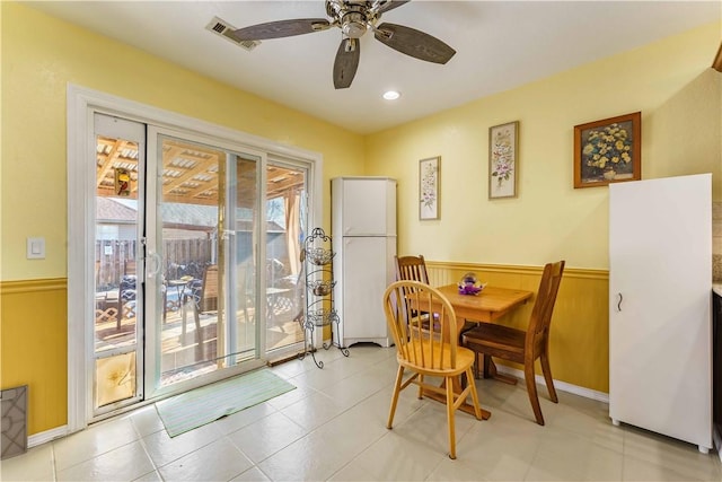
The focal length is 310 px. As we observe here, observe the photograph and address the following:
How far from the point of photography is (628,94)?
2.23m

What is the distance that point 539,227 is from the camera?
2617mm

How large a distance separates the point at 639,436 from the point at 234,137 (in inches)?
142

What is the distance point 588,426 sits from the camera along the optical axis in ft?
6.53

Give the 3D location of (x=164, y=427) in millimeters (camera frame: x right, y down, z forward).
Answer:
(-1276, 1206, 1992)

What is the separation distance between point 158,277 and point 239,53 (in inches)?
69.9

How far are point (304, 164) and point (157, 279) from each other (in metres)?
1.80

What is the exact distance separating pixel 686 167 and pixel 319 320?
3.26m

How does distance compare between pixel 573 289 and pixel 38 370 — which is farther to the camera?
pixel 573 289

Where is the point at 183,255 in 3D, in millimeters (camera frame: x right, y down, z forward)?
(-1442, 119, 2494)

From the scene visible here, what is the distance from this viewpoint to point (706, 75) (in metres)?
1.98

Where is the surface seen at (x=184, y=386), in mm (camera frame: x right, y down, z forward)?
(-1410, 1162, 2455)

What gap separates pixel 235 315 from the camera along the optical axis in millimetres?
2811

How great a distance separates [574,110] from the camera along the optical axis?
2453 mm

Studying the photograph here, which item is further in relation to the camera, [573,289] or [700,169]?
[573,289]

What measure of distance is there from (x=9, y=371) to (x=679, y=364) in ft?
12.5

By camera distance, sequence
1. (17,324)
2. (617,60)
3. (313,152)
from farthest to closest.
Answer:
1. (313,152)
2. (617,60)
3. (17,324)

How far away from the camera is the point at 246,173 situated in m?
2.87

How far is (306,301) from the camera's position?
11.2 feet

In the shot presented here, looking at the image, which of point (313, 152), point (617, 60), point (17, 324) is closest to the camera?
point (17, 324)

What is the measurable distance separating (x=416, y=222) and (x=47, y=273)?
120 inches

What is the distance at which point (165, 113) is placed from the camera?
231 cm

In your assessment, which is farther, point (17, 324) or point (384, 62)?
point (384, 62)
